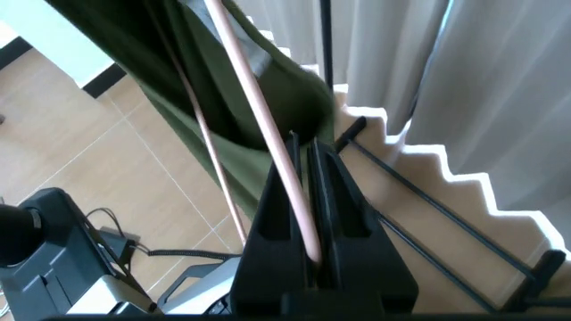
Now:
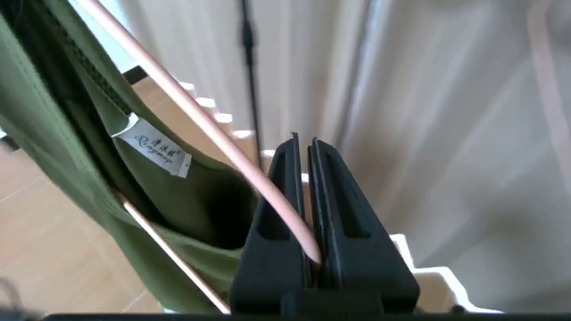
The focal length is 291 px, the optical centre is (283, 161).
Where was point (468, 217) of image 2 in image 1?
out of view
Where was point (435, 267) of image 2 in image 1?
[526, 210]
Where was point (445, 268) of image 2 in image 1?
[538, 212]
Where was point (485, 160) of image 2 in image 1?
out of view
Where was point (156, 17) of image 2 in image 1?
out of view
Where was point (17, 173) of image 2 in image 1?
[101, 117]
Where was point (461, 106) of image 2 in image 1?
out of view
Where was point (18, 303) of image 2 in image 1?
[121, 230]
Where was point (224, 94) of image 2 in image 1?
[286, 23]
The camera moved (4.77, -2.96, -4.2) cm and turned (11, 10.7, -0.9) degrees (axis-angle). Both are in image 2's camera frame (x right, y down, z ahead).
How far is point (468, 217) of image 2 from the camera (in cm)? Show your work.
Match in image 1: out of view, so can't triangulate
Estimated depth ≈ 77.5 cm
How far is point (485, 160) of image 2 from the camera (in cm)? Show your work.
Match in image 1: out of view, so can't triangulate
Estimated depth ≈ 61.8 cm
